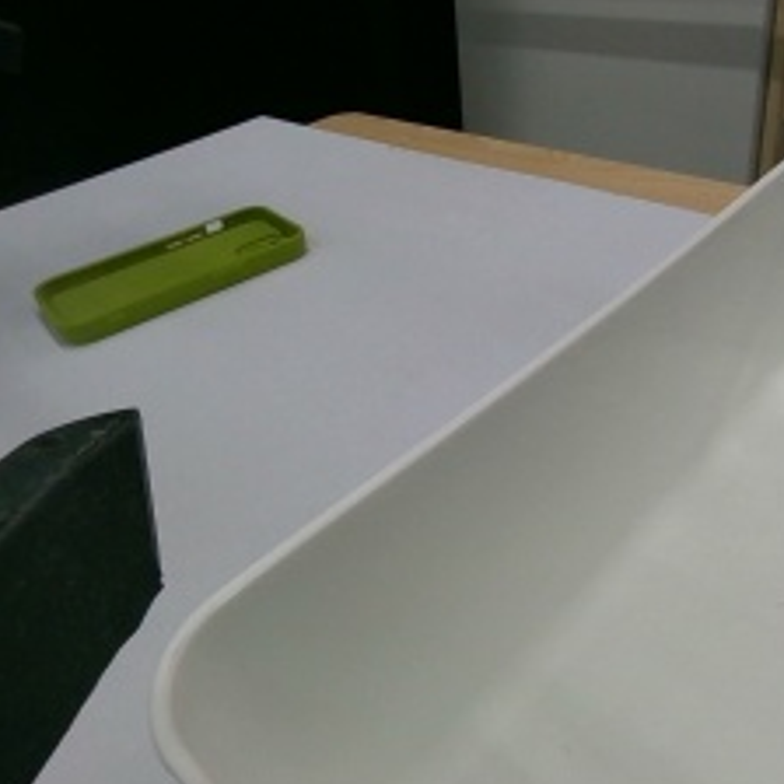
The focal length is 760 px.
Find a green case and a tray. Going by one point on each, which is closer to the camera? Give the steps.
Green case: at (106, 295), depth ~ 44.6 cm
Tray: at (582, 621), depth ~ 22.3 cm
Comparison: 22.3 < 44.6
Closer: tray
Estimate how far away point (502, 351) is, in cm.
35.3
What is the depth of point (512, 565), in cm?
19.5
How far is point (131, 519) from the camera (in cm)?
8.3
